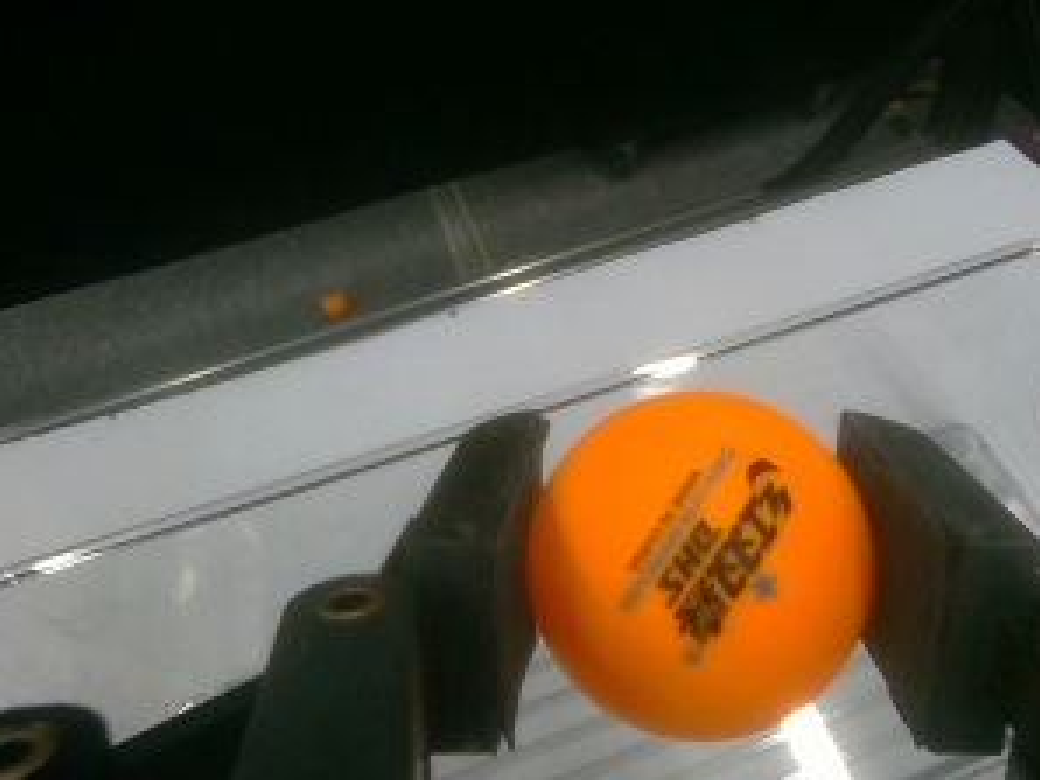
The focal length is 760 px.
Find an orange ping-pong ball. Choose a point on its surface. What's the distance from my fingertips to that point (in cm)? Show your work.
Where the fingertips would meet: at (682, 463), depth ≈ 11.2 cm
Orange ping-pong ball: at (698, 557), depth ≈ 7.5 cm
Forward = object depth − fingertip depth = 7.5 − 11.2 = -3.7 cm
Right of the fingertips ≈ -0.1 cm
Down from the fingertips ≈ 0.7 cm
Distance = √(forward² + right² + down²) = √((-3.7)² + (-0.1)² + 0.7²) = 3.8 cm
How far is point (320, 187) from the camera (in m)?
1.201
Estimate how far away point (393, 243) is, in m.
1.277
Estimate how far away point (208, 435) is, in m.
0.260
